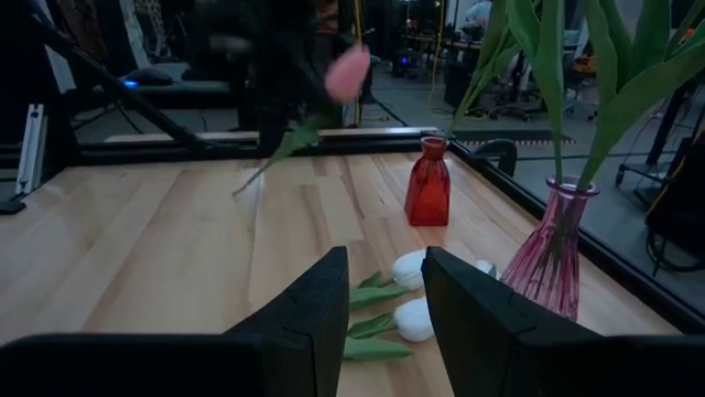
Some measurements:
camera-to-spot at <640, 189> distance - 2492mm
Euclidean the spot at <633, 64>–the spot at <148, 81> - 1089mm
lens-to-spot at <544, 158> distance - 3020mm
